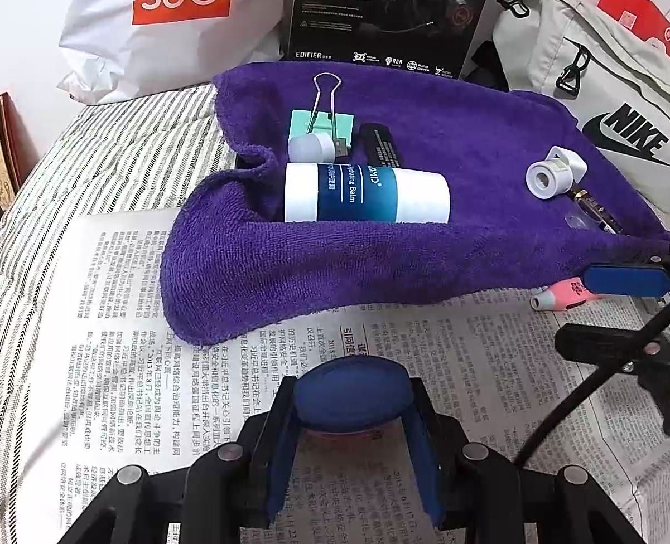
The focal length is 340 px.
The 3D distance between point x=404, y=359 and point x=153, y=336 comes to 10.7 cm.
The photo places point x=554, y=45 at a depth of 26.6 cm.
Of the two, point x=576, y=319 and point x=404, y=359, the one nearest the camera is point x=404, y=359.
